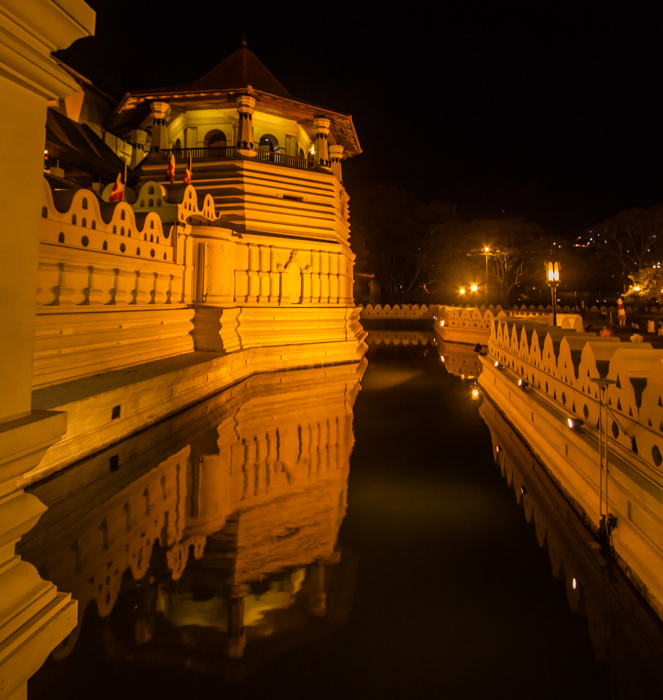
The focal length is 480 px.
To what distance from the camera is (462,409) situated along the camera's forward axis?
923cm

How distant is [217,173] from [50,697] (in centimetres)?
1639

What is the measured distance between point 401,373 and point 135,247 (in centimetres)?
779

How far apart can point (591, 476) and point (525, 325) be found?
566 centimetres

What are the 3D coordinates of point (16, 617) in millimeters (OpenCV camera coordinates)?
(-1248, 1061, 1904)

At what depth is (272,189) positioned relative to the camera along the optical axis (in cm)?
1689

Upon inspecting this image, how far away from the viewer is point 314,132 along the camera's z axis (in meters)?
20.4

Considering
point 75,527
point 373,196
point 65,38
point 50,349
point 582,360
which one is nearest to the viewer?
point 65,38

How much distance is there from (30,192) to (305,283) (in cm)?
1476

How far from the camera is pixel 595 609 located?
306cm

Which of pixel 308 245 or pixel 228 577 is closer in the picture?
pixel 228 577

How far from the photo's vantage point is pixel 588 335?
7715 mm

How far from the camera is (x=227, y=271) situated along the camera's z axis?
1319 centimetres

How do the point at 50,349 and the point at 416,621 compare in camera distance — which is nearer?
the point at 416,621

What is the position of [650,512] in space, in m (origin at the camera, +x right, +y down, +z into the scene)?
(1.99, 1.01, 2.99)

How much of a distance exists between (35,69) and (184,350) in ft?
32.5

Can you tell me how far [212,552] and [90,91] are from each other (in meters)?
24.0

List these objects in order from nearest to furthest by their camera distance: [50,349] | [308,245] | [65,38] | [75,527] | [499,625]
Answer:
[65,38] < [499,625] < [75,527] < [50,349] < [308,245]

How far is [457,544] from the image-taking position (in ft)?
13.2

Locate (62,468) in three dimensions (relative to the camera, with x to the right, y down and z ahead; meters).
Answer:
(-2.95, 1.31, 5.27)

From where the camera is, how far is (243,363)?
42.2ft

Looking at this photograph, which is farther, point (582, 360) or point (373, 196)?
point (373, 196)

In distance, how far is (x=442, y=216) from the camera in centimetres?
4472
